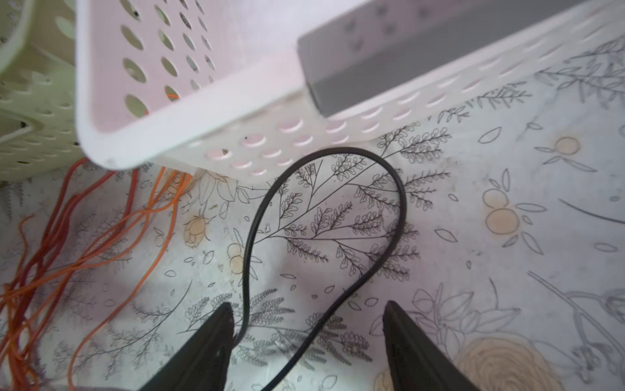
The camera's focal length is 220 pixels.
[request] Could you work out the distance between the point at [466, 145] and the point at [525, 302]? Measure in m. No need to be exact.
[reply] 0.07 m.
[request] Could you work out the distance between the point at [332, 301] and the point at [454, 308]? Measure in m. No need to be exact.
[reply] 0.06 m.
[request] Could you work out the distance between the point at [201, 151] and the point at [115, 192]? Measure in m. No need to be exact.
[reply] 0.15 m.
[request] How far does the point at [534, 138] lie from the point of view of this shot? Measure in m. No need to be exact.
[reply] 0.10 m.
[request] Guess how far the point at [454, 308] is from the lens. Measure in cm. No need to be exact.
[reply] 10 cm.
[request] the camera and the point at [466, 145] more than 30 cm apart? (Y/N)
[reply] N.
